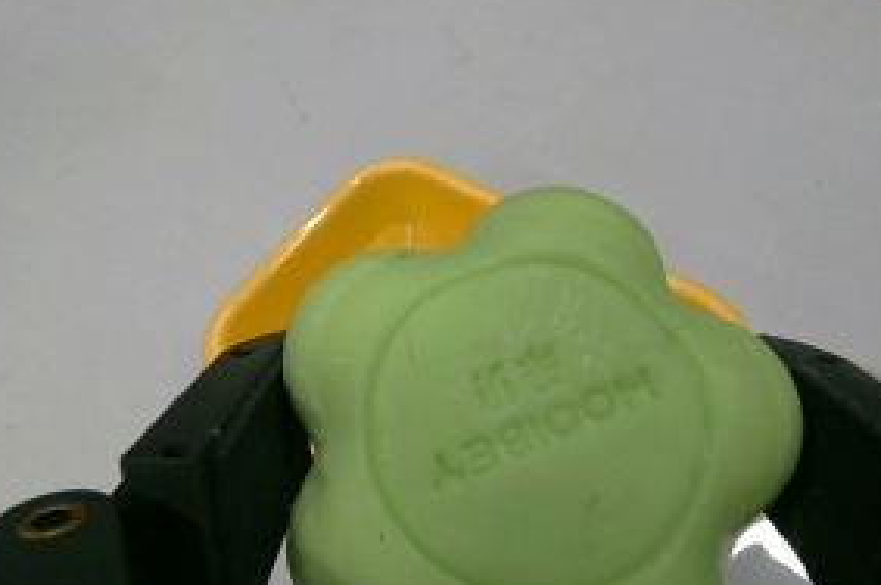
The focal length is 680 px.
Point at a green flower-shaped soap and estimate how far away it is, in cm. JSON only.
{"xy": [552, 421], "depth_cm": 6.9}
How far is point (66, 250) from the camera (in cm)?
25.3
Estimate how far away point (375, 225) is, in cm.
21.8
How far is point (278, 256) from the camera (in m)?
0.197
